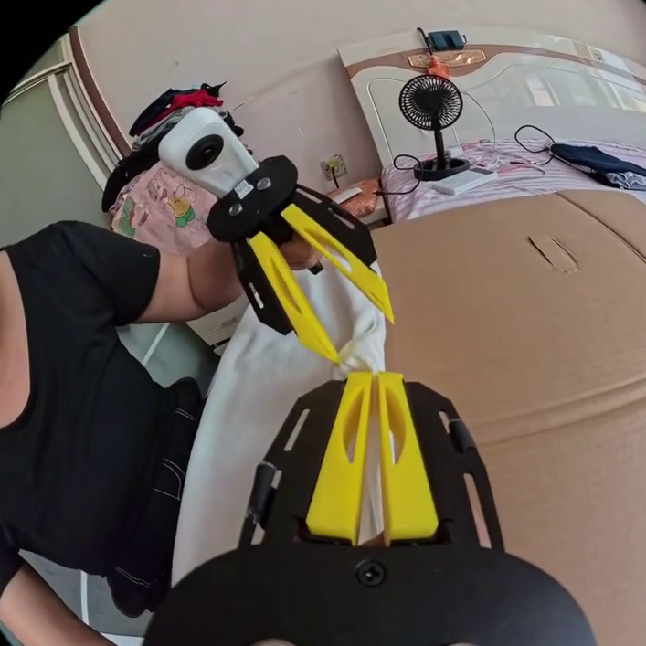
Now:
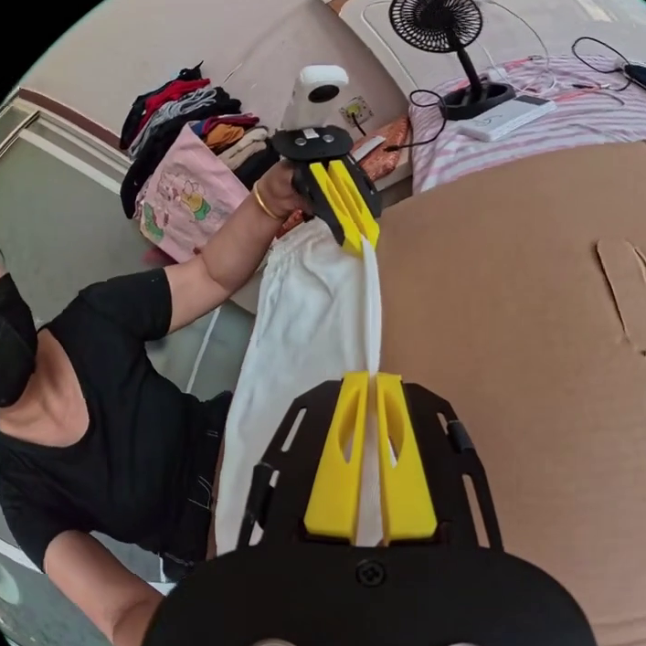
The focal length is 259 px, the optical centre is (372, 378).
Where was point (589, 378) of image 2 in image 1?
[547, 286]
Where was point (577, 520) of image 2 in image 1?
[575, 341]
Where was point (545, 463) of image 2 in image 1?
[542, 320]
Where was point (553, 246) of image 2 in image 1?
[508, 241]
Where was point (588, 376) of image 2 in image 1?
[546, 286]
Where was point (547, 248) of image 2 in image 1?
[505, 242]
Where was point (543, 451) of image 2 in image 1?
[538, 316]
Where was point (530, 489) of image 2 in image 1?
[541, 332]
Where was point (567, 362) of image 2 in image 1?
[532, 282]
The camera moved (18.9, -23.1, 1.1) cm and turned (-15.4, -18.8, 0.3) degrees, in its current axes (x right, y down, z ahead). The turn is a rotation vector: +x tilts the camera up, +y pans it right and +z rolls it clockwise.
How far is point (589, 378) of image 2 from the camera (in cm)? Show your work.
Match in image 1: (547, 286)
Lens distortion: too large to triangulate
Depth by eye ≈ 18.6 cm
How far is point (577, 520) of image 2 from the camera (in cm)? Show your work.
Match in image 1: (575, 341)
Lens distortion: too large to triangulate
Depth by eye ≈ 15.3 cm
